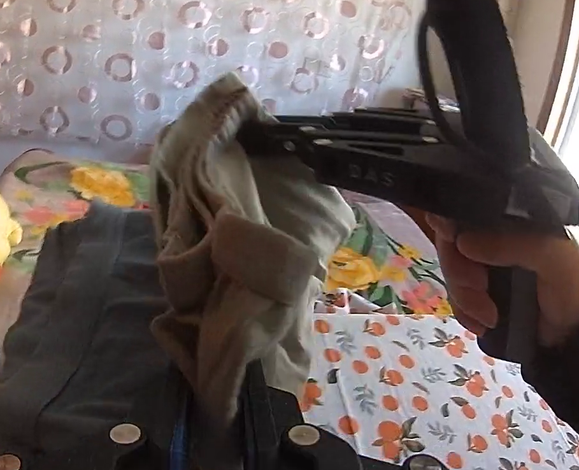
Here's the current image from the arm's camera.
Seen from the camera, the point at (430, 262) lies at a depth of 130.4 cm.
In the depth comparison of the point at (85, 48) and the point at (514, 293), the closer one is the point at (514, 293).
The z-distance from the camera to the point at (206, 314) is 10.3 cm.
